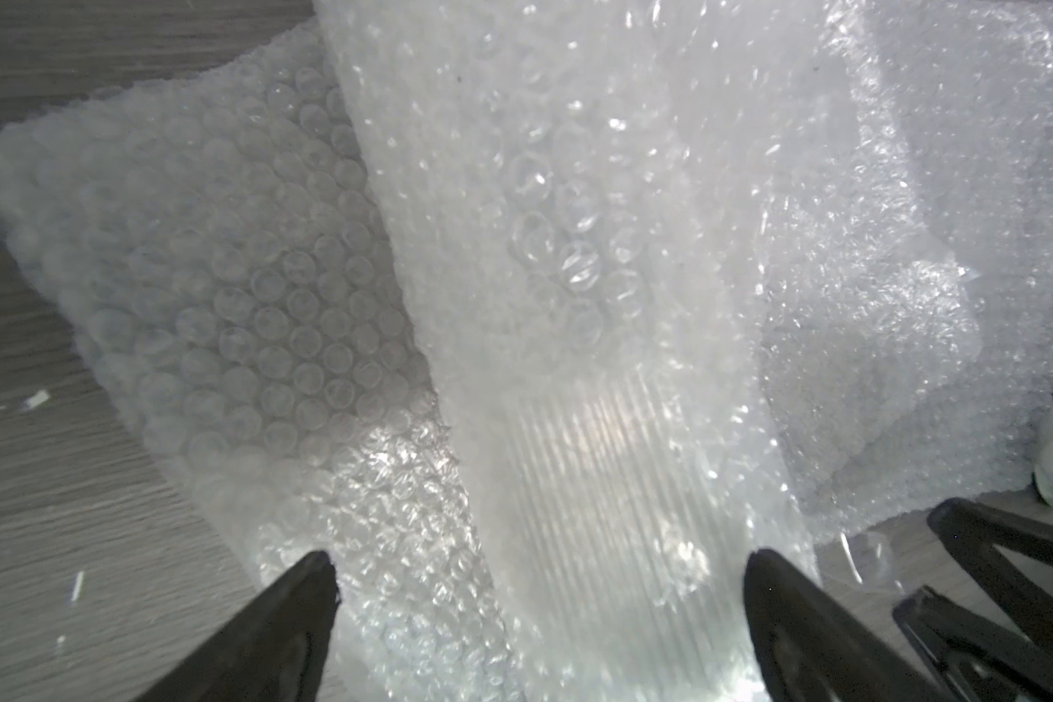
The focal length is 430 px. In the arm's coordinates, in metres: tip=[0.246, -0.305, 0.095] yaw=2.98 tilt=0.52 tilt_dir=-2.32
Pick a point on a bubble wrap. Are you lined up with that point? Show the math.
Bubble wrap: pixel (181, 206)
Spot straight below the gripper: (473, 466)
Offset right in the picture: about -0.087 m
Offset up in the picture: about 0.084 m
Picture right, in the arm's axes = (cos(yaw), sin(yaw)) = (cos(2.98), sin(2.98)) = (-0.987, 0.161)
Picture up, in the arm's axes = (-sin(yaw), cos(yaw)) = (-0.161, -0.987)
Move = offset right * picture right + offset up * picture up = -0.087 * (-0.987, 0.161) + 0.084 * (-0.161, -0.987) = (0.072, -0.097) m
Goal = tip + move = (0.246, -0.305) + (0.072, -0.097) = (0.318, -0.402) m
Length of the move = sqrt(0.072^2 + (-0.097)^2) = 0.121 m
Lined up (within 0.02 m)? 0.121 >= 0.02, so no
